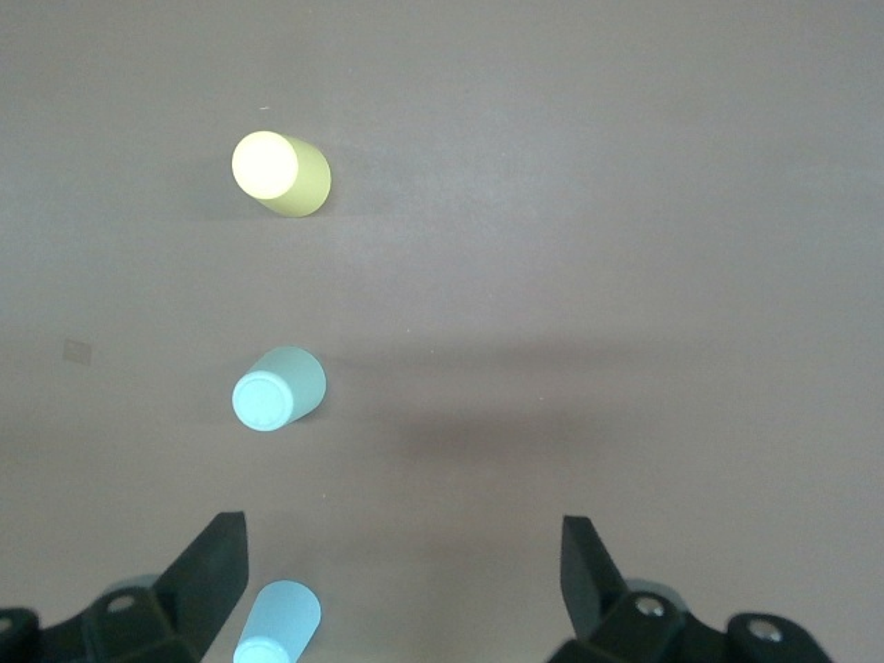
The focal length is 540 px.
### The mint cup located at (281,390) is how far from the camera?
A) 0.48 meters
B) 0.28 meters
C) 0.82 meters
A

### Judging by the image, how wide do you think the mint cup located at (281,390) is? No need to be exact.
0.07 meters

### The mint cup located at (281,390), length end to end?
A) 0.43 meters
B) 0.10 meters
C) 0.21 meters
B

